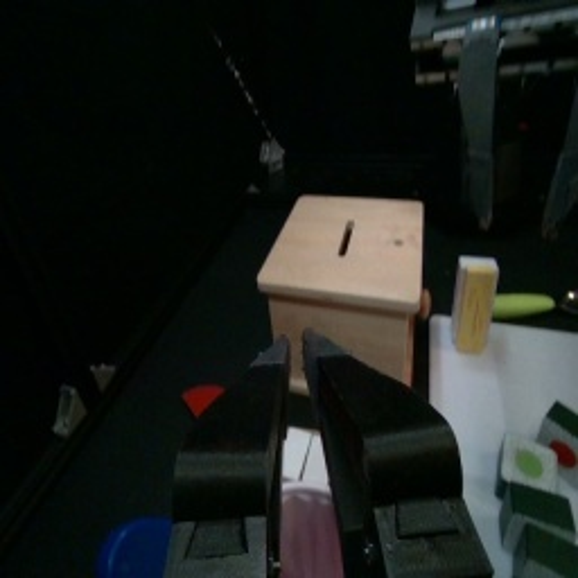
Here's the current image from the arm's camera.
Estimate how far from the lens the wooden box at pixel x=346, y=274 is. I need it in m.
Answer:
roughly 0.311 m
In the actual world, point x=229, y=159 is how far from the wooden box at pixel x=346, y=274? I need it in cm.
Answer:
roughly 39.3 cm
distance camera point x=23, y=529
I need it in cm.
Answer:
roughly 30.6 cm
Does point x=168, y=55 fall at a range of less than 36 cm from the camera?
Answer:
no
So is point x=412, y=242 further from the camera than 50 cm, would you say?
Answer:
no
